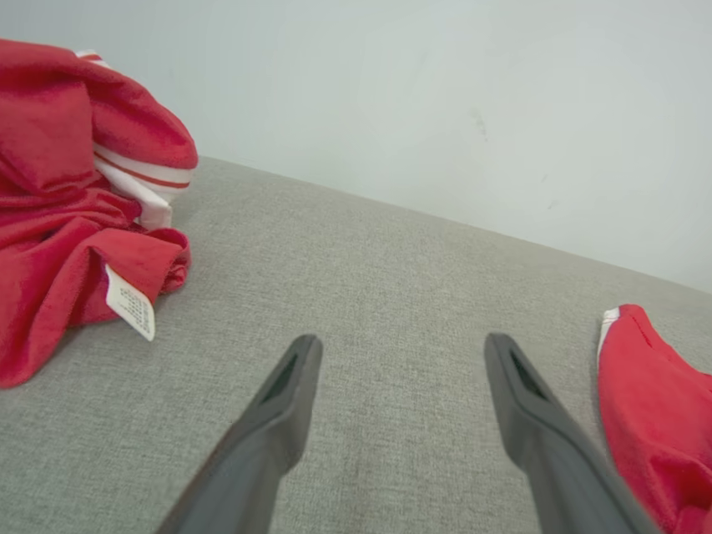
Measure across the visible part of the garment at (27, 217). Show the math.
Physical span ≈ 14.1 cm
Edges: (27, 43), (27, 378)
Apparent span = 378 - 43 = 335 px
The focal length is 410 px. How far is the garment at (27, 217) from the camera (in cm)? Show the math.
Depth = focal length * physical span / apparent span = 410 * 14.1 / 335 = 17.3 cm
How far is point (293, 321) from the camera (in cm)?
23.0
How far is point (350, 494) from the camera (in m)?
0.167
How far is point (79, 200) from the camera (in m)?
0.199
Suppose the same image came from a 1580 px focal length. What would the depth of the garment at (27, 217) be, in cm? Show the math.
Depth = focal length * physical span / apparent span = 1580 * 14.1 / 335 = 66.5 cm
